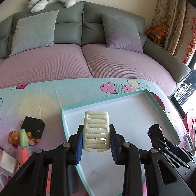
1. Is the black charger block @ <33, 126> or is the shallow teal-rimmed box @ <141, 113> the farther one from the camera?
the shallow teal-rimmed box
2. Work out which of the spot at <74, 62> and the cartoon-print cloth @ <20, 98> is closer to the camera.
the cartoon-print cloth @ <20, 98>
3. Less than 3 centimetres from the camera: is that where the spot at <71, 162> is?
no
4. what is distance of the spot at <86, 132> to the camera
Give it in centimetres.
10.0 centimetres
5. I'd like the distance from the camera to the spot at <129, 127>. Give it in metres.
0.229 metres
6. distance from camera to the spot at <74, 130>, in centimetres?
20.1 centimetres
